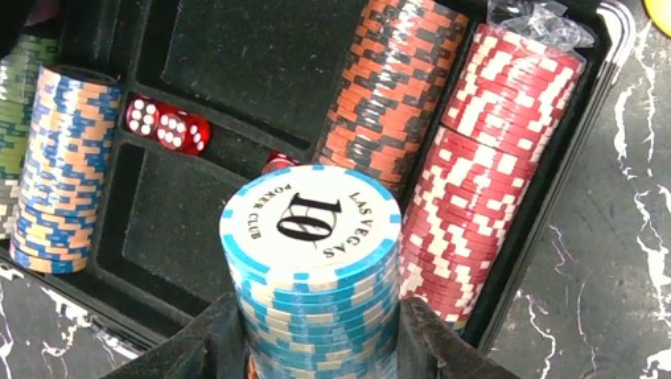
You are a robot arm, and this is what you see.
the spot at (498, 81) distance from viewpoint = 19.6 cm
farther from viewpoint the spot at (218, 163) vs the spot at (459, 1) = the spot at (218, 163)
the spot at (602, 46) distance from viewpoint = 19.7 cm
